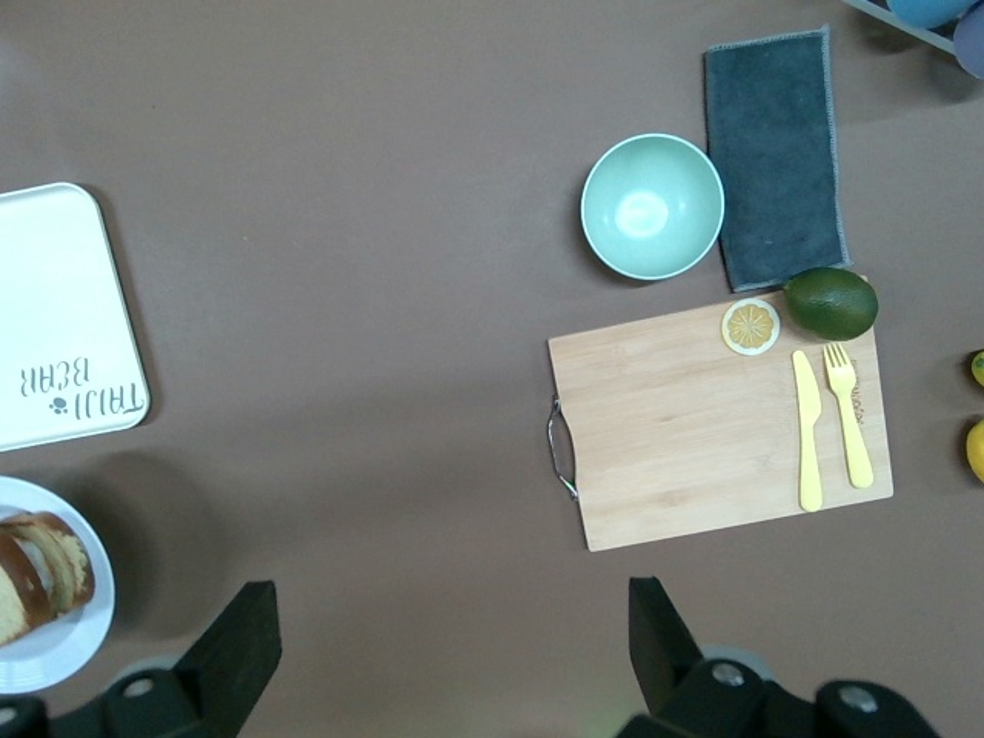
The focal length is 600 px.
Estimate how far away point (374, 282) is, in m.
0.62
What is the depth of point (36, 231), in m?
0.62
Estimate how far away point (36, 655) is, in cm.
59.7
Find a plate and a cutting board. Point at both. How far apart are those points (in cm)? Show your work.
Plate: pixel (62, 654), depth ~ 59.4 cm
Cutting board: pixel (715, 423), depth ~ 62.0 cm
Difference in the image plane ~ 70.5 cm
Depth difference = 62.0 - 59.4 = 2.6 cm
Straight-line distance = sqrt(difference in the image plane**2 + depth difference**2) = sqrt(70.5**2 + 2.6**2) = 70.5 cm
